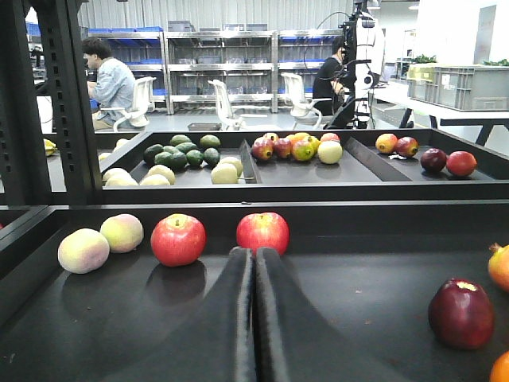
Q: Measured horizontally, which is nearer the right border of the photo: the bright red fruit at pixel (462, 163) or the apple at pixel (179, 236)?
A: the bright red fruit
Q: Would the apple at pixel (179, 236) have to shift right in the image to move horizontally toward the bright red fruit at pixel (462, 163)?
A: yes
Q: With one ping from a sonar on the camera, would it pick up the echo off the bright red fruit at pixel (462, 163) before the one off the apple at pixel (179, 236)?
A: no
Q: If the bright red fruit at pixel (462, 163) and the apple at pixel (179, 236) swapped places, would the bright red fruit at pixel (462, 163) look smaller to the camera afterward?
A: no
